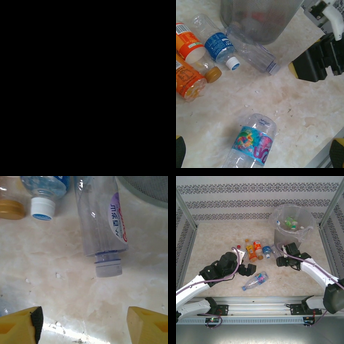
Camera frame question: should the TCP go up or down to point at the colourful label at (x=250, y=145)? down
Can you confirm the colourful label at (x=250, y=145) lies to the right of the end effector? no
Approach-axis distance from fingertips to the colourful label at (x=250, y=145), please. 119 mm
